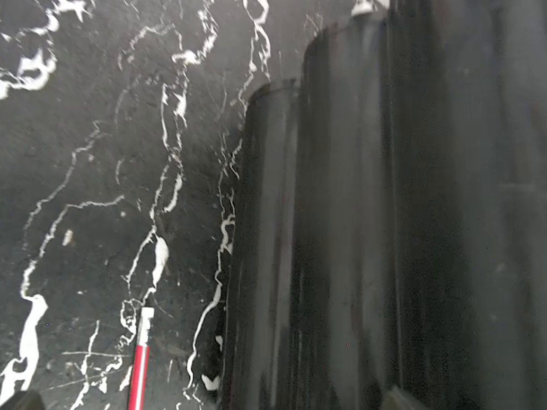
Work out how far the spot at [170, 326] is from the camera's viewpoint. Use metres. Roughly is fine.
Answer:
0.20 m
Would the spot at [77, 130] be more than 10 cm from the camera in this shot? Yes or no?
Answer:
Yes
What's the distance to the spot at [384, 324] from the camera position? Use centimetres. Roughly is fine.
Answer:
13 cm
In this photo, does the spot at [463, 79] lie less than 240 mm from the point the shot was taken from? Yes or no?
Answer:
Yes
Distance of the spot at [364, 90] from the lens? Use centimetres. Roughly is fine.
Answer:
16 cm
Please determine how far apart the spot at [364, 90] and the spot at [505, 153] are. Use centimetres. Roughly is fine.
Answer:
7 cm
